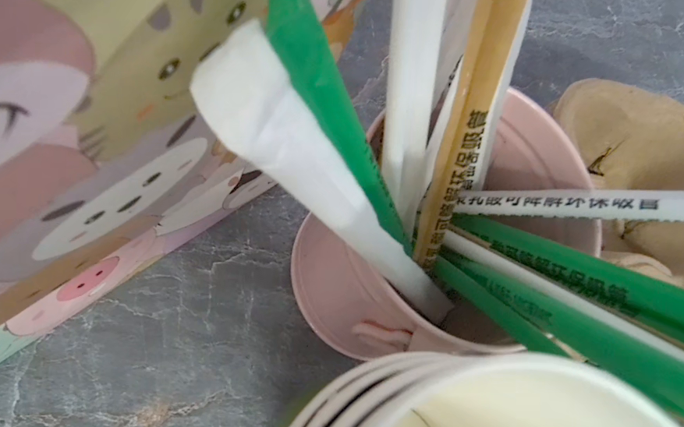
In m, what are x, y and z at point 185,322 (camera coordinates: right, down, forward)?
(-0.080, 0.052, 0.258)

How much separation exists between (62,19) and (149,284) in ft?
0.716

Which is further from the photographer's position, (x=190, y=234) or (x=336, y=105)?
(x=190, y=234)

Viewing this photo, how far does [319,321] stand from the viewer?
0.275 meters

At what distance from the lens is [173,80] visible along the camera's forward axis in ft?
0.296

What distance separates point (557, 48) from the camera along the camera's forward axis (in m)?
0.379

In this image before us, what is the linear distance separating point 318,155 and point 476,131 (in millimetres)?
78

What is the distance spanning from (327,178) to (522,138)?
13.1 centimetres

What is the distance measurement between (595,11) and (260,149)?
385 millimetres

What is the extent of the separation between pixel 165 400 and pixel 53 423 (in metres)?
0.052

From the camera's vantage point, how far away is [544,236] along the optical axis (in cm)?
21.0

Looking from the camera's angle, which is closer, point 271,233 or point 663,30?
point 271,233

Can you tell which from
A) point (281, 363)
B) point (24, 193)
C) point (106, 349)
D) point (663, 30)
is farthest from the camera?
point (663, 30)

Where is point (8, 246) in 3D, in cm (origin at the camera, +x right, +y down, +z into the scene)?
(-7.1, 0.7, 10.5)

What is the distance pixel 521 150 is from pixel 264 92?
6.29 inches

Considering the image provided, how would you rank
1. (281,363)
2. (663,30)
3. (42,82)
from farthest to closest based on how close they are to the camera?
(663,30) > (281,363) > (42,82)

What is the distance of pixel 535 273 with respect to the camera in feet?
0.602

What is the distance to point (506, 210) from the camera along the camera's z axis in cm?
21.1

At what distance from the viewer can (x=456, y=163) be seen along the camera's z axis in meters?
0.171

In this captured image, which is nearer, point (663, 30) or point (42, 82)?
point (42, 82)

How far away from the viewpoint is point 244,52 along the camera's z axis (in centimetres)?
7.9

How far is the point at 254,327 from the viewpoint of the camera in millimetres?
268

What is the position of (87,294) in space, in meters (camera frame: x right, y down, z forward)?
(-0.116, 0.035, 0.227)
